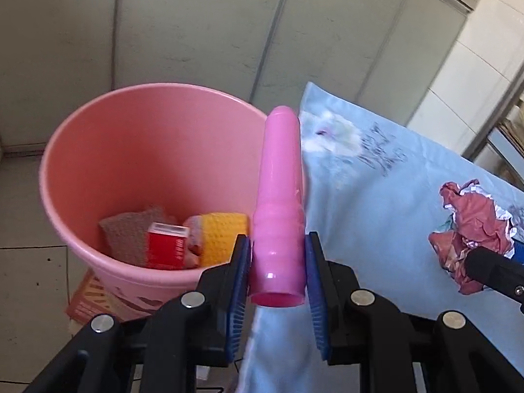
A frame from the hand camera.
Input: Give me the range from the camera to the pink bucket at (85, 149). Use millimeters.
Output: 250 millimeters
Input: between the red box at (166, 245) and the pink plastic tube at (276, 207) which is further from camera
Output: the red box
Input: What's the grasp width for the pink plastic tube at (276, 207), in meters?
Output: 0.020 meters
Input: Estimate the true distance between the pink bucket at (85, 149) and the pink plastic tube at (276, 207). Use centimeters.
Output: 22.6 centimeters
